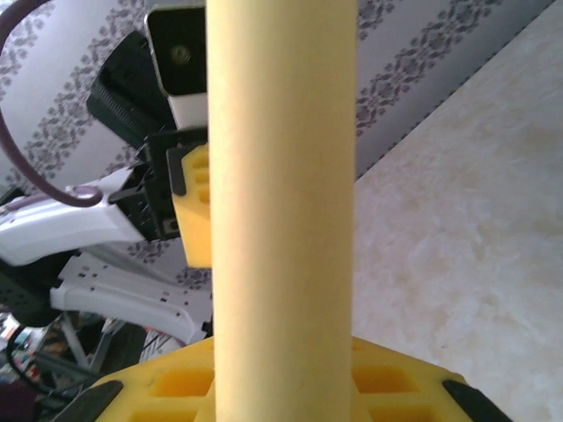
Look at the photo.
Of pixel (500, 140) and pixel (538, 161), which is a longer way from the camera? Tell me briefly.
pixel (500, 140)
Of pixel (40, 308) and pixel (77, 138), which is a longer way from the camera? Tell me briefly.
pixel (77, 138)
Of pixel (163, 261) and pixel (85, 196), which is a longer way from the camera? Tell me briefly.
pixel (163, 261)
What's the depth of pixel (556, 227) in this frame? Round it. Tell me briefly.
About 35 cm from the camera.
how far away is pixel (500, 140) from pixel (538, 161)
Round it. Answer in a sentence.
That's roughly 7 cm.
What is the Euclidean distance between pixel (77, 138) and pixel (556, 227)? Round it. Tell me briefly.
Just about 72 cm.
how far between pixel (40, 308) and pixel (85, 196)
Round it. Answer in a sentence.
It's about 19 cm.
